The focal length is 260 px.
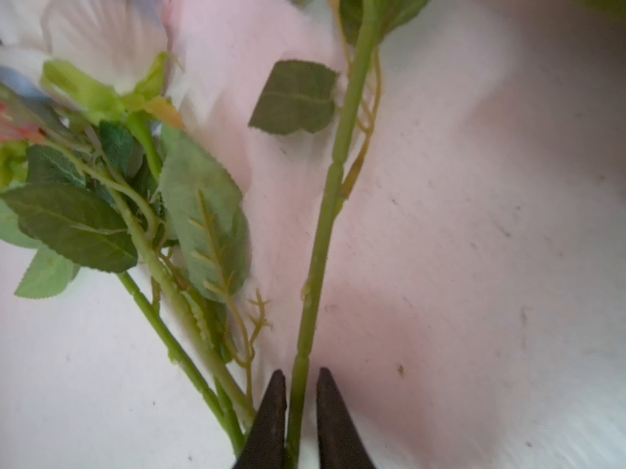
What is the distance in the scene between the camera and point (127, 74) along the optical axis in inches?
4.21

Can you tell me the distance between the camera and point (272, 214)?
0.355ft

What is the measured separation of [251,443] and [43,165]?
0.581 feet

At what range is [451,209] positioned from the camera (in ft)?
0.281

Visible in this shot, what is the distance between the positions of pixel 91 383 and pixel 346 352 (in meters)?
0.159

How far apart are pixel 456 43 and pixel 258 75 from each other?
0.074m

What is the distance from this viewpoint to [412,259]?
0.089 meters

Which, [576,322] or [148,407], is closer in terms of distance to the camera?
[576,322]

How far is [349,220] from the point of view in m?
0.097

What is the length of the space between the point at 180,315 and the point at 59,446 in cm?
15.2

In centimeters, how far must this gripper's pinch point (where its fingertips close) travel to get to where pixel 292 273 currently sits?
3.7

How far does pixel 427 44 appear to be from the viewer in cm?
8.9

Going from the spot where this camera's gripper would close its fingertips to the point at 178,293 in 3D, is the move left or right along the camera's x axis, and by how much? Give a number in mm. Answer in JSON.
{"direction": "left", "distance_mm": 50}

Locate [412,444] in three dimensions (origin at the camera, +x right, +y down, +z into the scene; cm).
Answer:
(3.2, 6.4, 8.8)

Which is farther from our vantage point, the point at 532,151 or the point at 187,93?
the point at 187,93

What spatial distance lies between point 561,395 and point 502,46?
94mm

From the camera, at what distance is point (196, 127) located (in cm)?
12.3

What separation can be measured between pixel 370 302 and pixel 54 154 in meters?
0.177

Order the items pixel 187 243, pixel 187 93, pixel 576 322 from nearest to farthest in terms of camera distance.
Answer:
1. pixel 576 322
2. pixel 187 243
3. pixel 187 93

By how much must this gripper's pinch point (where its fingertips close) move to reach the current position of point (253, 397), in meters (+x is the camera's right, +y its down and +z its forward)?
(-0.018, 0.014, 0.015)

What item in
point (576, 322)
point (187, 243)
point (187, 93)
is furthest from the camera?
point (187, 93)

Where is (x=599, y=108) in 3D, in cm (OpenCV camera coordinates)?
(7.5, -3.1, 7.4)

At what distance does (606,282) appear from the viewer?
0.073 m

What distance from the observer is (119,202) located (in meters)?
0.118

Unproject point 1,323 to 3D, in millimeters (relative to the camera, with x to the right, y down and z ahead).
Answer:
(-246, 66, 191)

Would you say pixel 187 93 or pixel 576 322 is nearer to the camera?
pixel 576 322

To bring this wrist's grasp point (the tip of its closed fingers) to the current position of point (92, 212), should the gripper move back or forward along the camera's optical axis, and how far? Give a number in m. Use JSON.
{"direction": "forward", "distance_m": 0.022}
